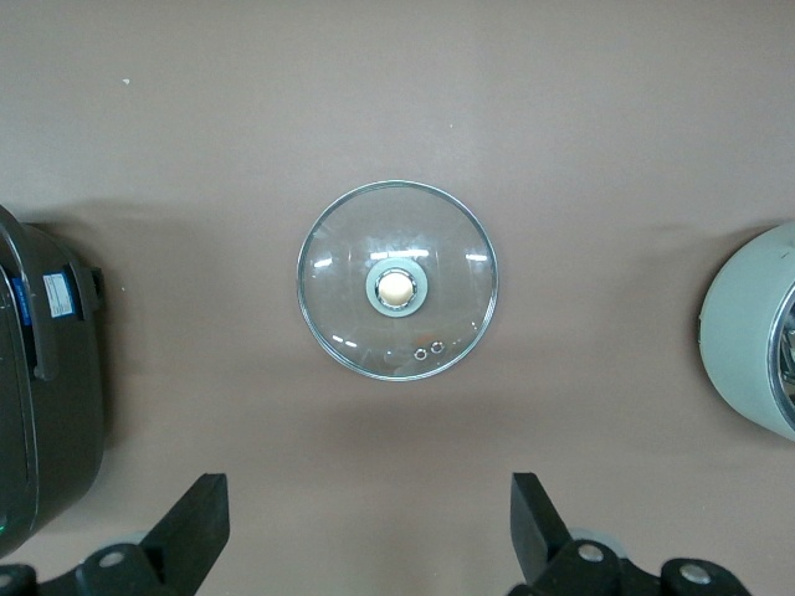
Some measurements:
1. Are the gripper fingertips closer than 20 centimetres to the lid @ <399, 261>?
no
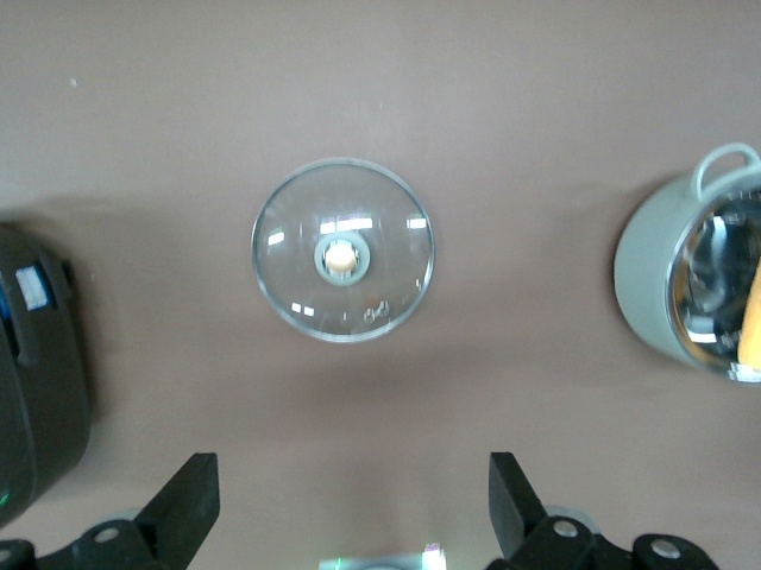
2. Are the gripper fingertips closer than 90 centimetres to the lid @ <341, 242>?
yes
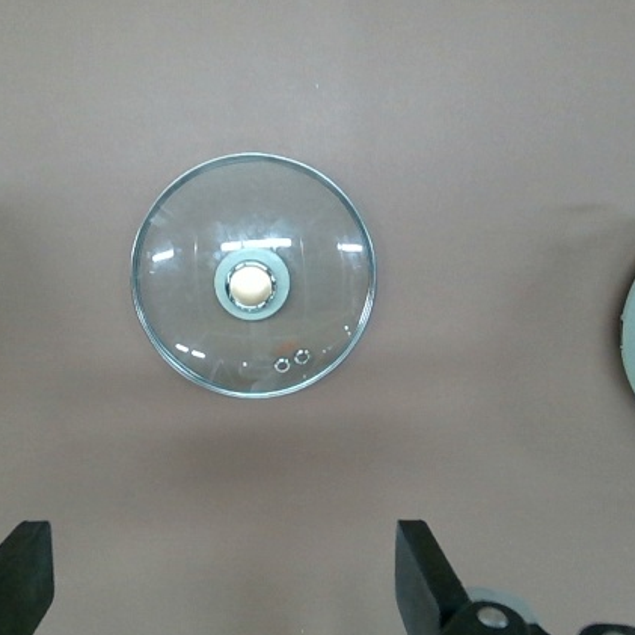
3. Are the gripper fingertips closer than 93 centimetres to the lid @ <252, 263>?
yes
